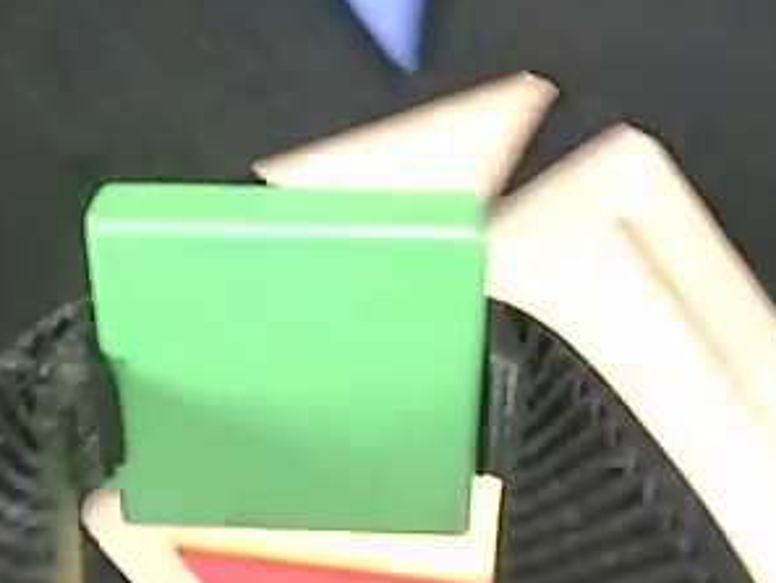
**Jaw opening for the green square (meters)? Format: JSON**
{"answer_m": 0.038}

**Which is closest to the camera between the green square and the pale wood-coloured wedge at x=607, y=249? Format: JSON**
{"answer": "green square"}

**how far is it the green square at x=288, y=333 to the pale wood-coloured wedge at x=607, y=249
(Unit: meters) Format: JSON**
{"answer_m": 0.105}

